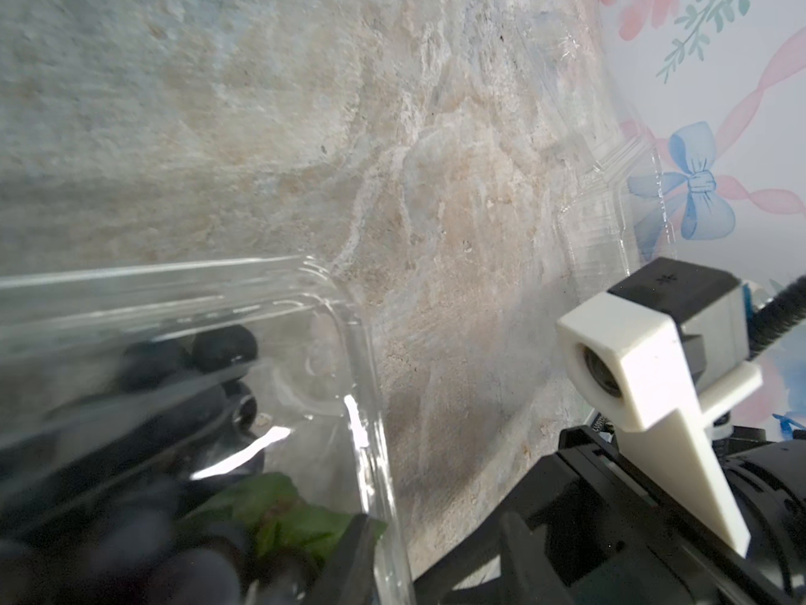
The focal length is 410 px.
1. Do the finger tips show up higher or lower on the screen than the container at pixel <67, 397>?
Lower
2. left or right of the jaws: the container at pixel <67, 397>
Left
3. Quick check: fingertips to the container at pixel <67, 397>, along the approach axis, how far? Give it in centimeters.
Roughly 2.7 centimeters
